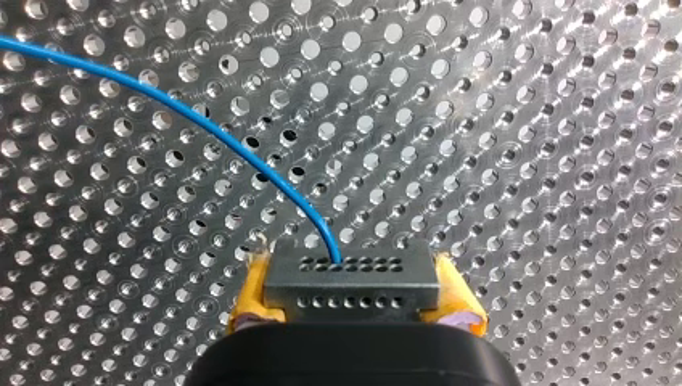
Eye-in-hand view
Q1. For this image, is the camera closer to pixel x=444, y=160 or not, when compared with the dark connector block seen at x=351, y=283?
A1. nope

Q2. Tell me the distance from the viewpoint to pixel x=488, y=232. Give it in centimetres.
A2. Seen from the camera, pixel x=488, y=232 lies at a depth of 27 cm.

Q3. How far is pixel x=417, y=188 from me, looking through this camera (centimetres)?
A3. Looking through the camera, pixel x=417, y=188 is about 26 cm away.

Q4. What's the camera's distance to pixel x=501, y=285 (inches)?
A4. Relative to the camera, pixel x=501, y=285 sits at a depth of 11 in.

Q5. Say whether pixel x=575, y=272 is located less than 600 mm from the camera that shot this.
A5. yep

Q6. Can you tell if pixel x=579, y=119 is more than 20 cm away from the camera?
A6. yep

